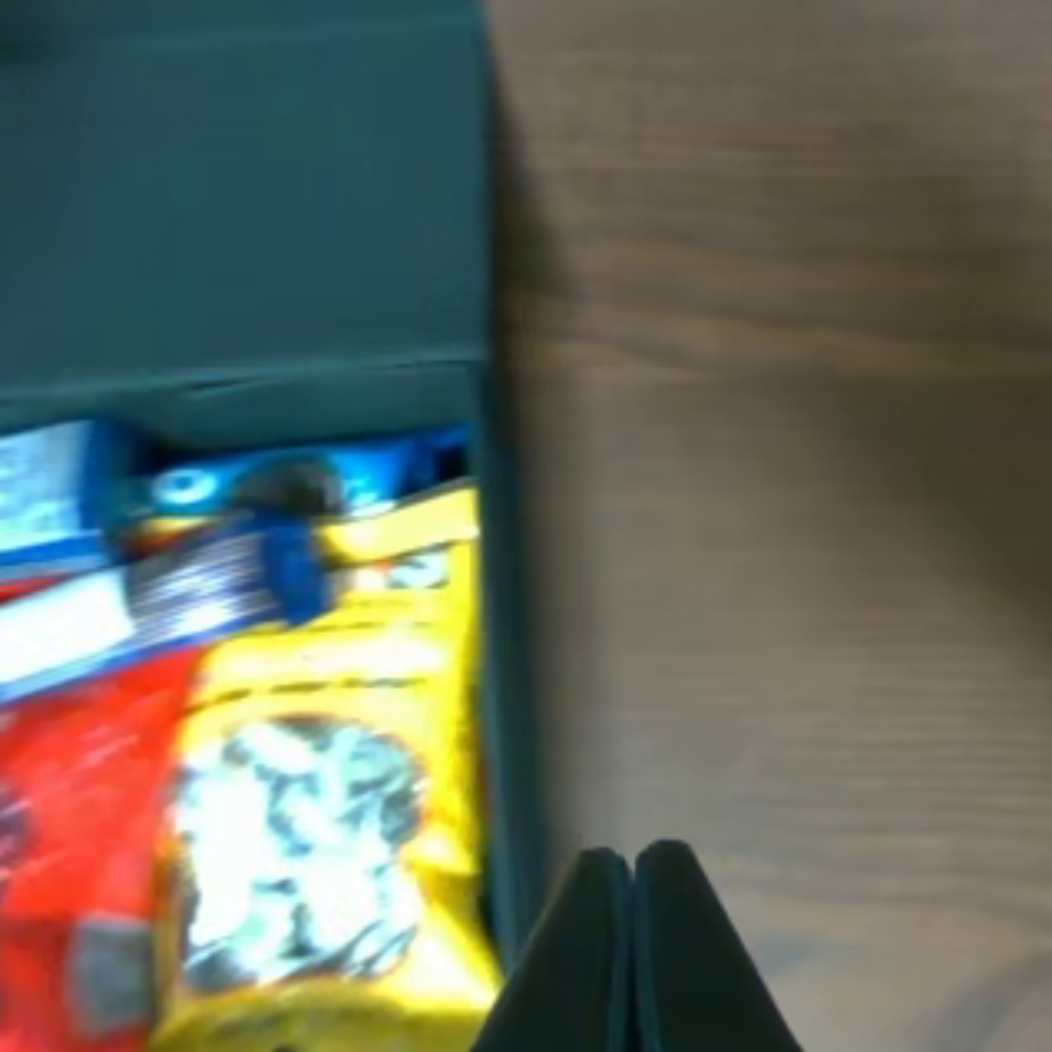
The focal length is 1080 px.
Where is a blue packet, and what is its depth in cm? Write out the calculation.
Pixel: (239, 577)
Edges: (74, 578), (103, 673)
Size in the image = sqrt((103 - 74)^2 + (673 - 578)^2) = 99 px
Real size ≈ 2.6 cm
Distance = focal length * real size / size in the image = 1080 * 2.6 / 99 = 28.4 cm
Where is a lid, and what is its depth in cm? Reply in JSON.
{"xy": [173, 210], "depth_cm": 31.7}
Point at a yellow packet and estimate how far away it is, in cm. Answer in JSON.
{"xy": [329, 967], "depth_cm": 28.0}
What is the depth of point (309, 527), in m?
0.286
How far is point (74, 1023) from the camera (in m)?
0.259
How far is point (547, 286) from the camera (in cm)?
37.3
